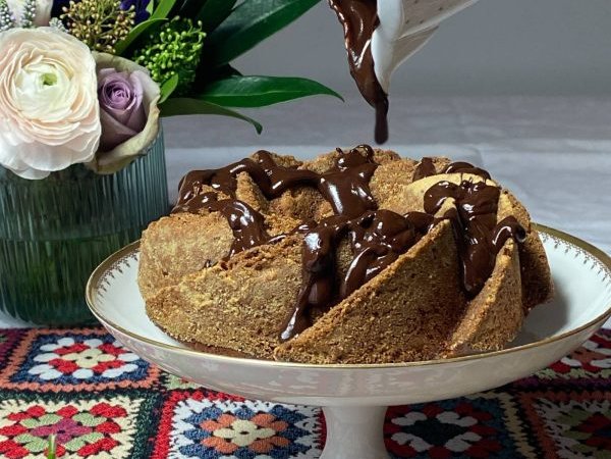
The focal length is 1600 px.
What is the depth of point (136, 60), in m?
1.072
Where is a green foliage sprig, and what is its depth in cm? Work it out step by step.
Position in the image: (173, 54)
Opposite edges: (159, 84), (190, 20)
Size in the image = √((190 − 159)² + (84 − 20)²) = 71 px
Physical size ≈ 4.7 cm
Depth = focal length × physical size ÷ size in the image = 1600 × 4.7 ÷ 71 = 105.9 cm
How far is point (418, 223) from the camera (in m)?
0.823
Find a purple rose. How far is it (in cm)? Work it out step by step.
Position in the image: (124, 112)
Opposite edges: (122, 167), (126, 59)
Size in the image = √((126 − 122)² + (167 − 59)²) = 108 px
Physical size ≈ 7.0 cm
Depth = focal length × physical size ÷ size in the image = 1600 × 7.0 ÷ 108 = 103.7 cm
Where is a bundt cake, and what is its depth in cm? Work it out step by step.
Position in the image: (343, 258)
Opposite edges: (142, 258), (545, 261)
Size in the image = √((545 − 142)² + (261 − 258)²) = 403 px
Physical size ≈ 20.9 cm
Depth = focal length × physical size ÷ size in the image = 1600 × 20.9 ÷ 403 = 83.0 cm
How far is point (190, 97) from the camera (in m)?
1.120
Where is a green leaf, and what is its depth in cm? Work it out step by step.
Position in the image: (262, 91)
Opposite edges: (198, 96), (338, 94)
Size in the image = √((338 − 198)² + (96 − 94)²) = 140 px
Physical size ≈ 9.8 cm
Depth = focal length × physical size ÷ size in the image = 1600 × 9.8 ÷ 140 = 112.0 cm
